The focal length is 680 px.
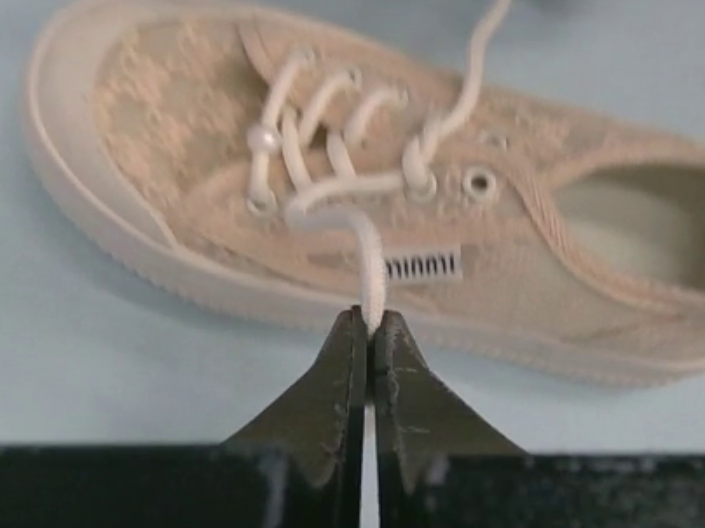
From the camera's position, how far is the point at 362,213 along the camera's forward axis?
0.186m

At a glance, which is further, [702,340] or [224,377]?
[224,377]

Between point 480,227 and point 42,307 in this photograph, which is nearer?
point 480,227

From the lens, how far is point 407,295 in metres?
0.193

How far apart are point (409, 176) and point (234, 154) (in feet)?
0.214

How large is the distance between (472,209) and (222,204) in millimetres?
72

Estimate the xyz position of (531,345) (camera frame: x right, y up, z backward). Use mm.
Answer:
(55, -25, -208)

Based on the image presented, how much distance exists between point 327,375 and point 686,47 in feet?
0.764

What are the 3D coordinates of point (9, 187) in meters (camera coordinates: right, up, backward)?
(-0.122, 0.027, -0.246)

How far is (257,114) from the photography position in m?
0.220

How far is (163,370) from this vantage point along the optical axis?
24.0 centimetres

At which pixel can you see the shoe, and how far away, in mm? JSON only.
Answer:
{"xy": [164, 128], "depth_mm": 211}

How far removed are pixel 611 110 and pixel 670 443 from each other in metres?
0.127

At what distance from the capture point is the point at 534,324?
192 millimetres

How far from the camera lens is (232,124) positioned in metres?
0.218

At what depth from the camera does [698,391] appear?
0.246 m

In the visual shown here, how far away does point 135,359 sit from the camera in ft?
0.787

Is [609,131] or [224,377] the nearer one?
[609,131]
